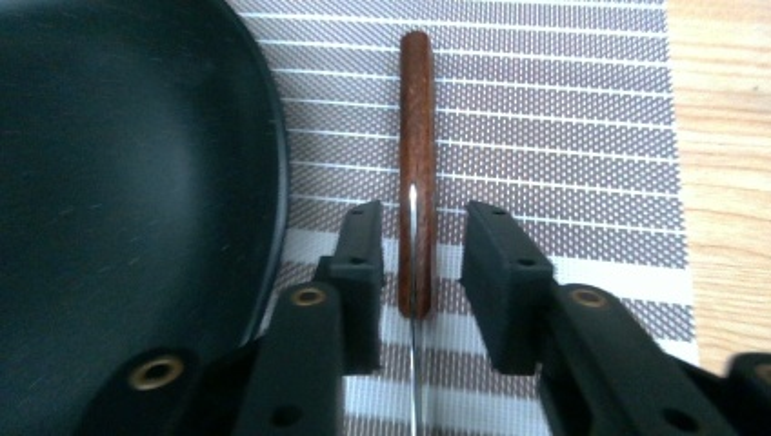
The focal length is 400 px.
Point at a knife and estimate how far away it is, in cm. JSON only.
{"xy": [415, 153], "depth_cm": 12.5}
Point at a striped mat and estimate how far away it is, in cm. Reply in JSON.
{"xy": [566, 118], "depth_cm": 14.1}
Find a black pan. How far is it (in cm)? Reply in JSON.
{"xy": [128, 182], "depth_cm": 13.8}
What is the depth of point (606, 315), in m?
0.065
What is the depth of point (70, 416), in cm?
11.7
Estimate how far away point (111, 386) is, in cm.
5.4
